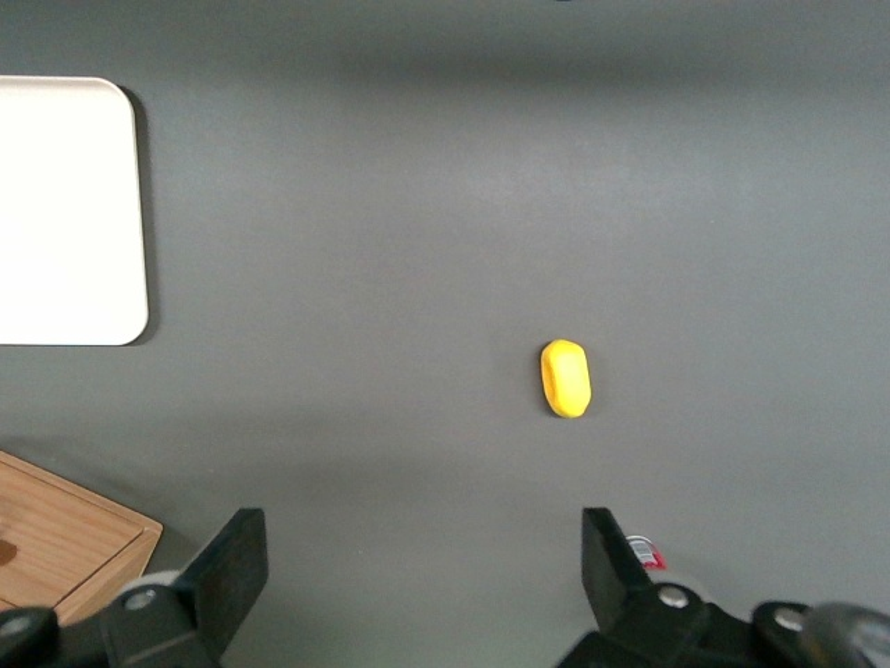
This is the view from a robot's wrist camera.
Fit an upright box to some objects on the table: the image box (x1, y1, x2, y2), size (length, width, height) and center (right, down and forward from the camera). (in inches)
- yellow object: [541, 340, 592, 418], [2.9, 1.8, 1.7], [4.9, 1.7, 21.9] in

